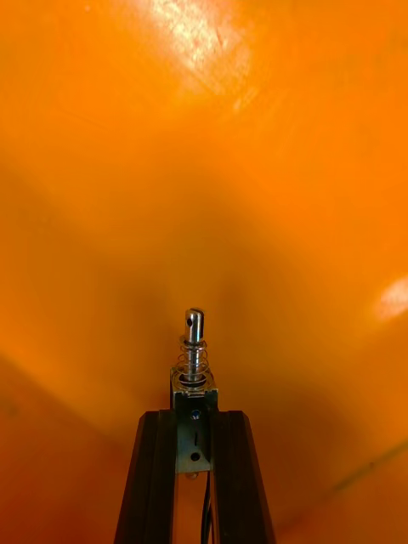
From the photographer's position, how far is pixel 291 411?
12.6 centimetres

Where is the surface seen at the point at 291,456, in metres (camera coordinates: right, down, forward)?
(0.038, 0.077, 0.133)

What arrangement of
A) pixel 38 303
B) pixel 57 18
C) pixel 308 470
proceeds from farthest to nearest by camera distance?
pixel 308 470, pixel 38 303, pixel 57 18

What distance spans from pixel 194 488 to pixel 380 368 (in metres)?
0.088

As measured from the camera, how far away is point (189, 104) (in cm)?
9.2

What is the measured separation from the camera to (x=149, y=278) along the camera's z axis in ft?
0.352

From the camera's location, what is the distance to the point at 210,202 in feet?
0.331

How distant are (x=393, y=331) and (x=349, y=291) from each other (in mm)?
24

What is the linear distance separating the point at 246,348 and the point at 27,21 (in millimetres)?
115

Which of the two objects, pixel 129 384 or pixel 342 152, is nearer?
pixel 342 152

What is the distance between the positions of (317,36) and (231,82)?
0.084 feet

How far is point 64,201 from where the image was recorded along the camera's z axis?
99mm

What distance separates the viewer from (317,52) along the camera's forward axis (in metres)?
0.090

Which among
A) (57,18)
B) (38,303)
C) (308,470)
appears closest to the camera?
(57,18)

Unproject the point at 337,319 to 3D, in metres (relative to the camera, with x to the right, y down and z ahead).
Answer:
(0.049, 0.019, 0.114)

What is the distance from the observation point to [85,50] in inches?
3.44

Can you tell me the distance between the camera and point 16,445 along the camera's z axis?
102 mm

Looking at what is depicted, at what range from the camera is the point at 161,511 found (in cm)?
6.8

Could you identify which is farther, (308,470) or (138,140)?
(308,470)

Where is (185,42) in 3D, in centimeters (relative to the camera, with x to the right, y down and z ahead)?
(-0.3, -5.9, 8.8)

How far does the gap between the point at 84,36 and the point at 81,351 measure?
0.094 metres

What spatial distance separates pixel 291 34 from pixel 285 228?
0.173 feet

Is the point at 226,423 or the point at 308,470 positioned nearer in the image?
the point at 226,423
